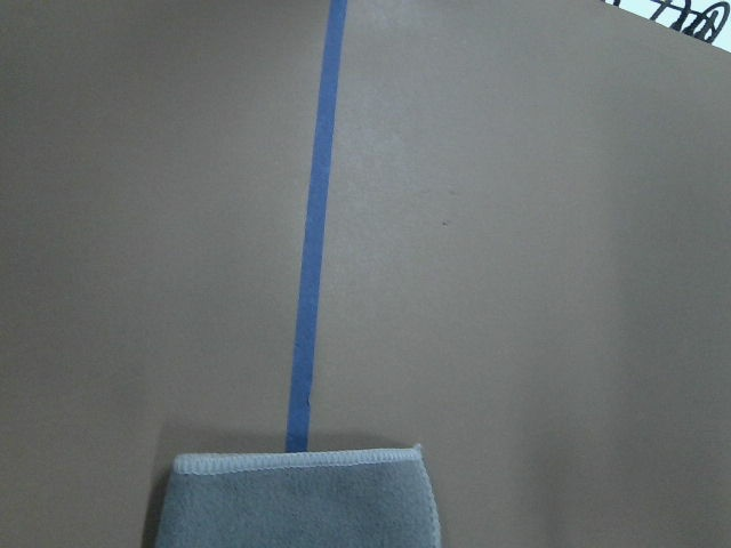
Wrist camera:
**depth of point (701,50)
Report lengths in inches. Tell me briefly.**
Point (701,50) appears at a camera distance of 17.0 inches.

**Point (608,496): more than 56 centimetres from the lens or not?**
No

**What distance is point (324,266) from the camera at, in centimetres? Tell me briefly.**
The camera is separated from point (324,266) by 26.8 centimetres.

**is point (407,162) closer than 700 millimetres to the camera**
Yes

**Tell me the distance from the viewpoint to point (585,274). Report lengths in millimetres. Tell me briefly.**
From where the picture was taken, point (585,274) is about 325 millimetres away.

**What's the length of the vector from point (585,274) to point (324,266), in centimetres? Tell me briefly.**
The Euclidean distance from point (585,274) to point (324,266) measures 16.6 centimetres.

